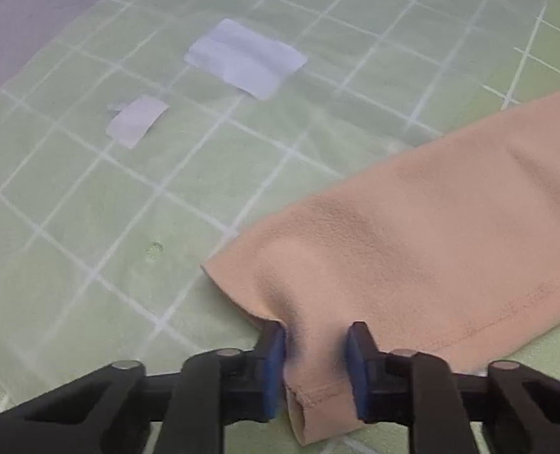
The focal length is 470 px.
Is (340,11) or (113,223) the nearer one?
(113,223)

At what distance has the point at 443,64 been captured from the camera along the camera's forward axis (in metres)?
0.231

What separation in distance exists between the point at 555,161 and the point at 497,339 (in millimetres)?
97

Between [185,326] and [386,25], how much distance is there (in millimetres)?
196

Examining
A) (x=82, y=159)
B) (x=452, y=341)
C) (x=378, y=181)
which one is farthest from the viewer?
(x=82, y=159)

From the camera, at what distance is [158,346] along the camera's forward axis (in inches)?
6.61

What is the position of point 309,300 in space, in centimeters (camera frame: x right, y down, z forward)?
(1.0, 2.6, 16.3)

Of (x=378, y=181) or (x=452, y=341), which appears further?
(x=378, y=181)

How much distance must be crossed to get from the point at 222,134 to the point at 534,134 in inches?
5.97

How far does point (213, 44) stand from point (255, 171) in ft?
0.291

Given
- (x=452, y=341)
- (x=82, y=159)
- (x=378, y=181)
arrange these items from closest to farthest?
(x=452, y=341)
(x=378, y=181)
(x=82, y=159)

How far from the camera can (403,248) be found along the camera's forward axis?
6.76 inches

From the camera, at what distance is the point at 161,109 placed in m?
0.218

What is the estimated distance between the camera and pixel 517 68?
0.756 feet

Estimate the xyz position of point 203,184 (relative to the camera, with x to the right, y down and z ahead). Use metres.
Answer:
(-0.033, -0.018, 0.200)

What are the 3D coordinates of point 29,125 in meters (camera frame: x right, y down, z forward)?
(-0.135, -0.053, 0.220)

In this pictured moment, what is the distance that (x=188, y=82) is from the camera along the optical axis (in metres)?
0.227

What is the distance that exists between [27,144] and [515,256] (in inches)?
9.30

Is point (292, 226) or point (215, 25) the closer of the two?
point (292, 226)

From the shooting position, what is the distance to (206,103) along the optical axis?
0.723 feet

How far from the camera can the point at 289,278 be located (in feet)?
0.546

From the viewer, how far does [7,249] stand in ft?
0.616

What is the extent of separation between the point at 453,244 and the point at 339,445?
8.7cm
